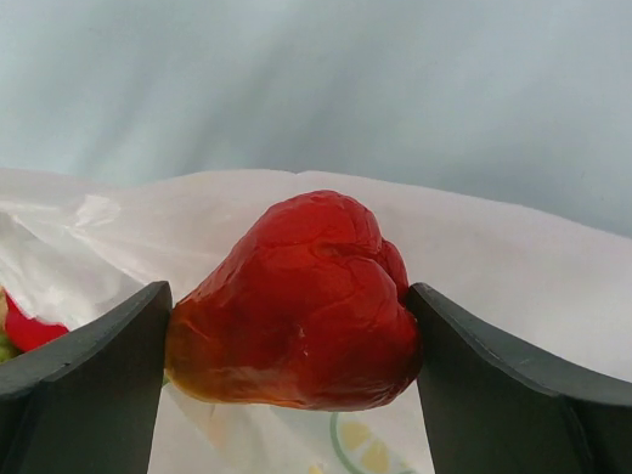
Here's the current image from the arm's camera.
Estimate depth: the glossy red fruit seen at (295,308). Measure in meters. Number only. 0.119
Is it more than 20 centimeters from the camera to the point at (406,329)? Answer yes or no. no
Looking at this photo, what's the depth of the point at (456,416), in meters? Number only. 0.107
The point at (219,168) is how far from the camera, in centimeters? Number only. 33.5
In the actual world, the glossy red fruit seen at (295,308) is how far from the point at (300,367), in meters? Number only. 0.015
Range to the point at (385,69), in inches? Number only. 12.9
